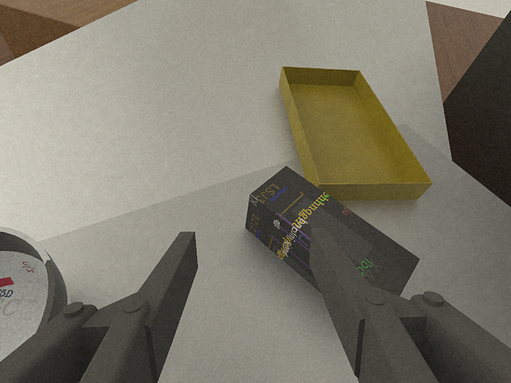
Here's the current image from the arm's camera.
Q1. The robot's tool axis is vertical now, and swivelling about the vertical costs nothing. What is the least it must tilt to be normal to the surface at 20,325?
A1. around 0 deg

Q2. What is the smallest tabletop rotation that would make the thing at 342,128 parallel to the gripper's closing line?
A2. around 86 deg

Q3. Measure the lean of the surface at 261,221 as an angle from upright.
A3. around 0 deg

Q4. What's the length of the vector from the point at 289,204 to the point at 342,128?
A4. around 27.2 centimeters

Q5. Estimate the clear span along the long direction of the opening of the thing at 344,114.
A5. around 30.4 centimeters

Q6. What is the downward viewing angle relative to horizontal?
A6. around 51 deg

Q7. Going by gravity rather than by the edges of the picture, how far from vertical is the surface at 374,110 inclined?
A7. around 0 deg

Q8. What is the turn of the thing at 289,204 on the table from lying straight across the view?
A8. around 42 deg

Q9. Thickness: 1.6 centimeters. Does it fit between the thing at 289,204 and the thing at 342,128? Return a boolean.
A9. true

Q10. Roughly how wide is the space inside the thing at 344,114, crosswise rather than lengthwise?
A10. around 16.2 centimeters

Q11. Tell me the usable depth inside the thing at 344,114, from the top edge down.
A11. around 3.5 centimeters

